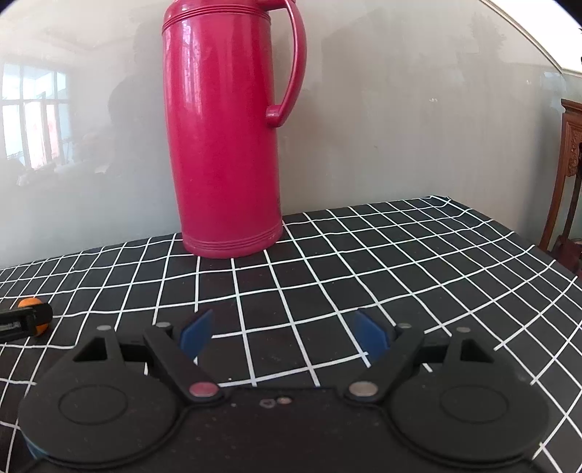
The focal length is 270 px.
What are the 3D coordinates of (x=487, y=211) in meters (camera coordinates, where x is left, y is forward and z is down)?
(-0.544, 0.574, -0.097)

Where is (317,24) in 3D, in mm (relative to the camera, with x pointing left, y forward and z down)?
(-49, 313, -347)

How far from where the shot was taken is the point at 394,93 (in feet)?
1.283

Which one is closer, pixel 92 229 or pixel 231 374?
pixel 231 374

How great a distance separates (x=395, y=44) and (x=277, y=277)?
447 millimetres

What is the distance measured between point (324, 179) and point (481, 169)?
0.434 meters

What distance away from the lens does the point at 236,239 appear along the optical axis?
30.3 centimetres

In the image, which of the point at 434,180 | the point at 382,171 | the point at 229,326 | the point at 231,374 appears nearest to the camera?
the point at 231,374

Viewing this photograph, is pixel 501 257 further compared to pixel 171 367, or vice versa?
pixel 501 257

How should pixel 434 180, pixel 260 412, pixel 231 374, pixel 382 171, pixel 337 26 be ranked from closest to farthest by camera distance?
pixel 260 412 → pixel 231 374 → pixel 337 26 → pixel 382 171 → pixel 434 180

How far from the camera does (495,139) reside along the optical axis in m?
0.491

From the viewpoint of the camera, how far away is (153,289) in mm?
254

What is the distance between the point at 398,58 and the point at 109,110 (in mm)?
484

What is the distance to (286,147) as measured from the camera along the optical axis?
1.288ft

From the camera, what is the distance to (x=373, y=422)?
0.045 meters

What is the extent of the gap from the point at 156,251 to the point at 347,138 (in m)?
0.336

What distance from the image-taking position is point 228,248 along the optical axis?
303 millimetres

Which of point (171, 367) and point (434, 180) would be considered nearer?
point (171, 367)

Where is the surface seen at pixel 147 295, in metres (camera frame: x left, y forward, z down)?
(0.139, 0.245, 0.048)

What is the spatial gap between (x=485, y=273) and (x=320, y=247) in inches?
8.02

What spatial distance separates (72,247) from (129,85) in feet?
0.927

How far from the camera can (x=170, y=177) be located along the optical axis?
36.6cm

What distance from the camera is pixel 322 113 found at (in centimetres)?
38.2
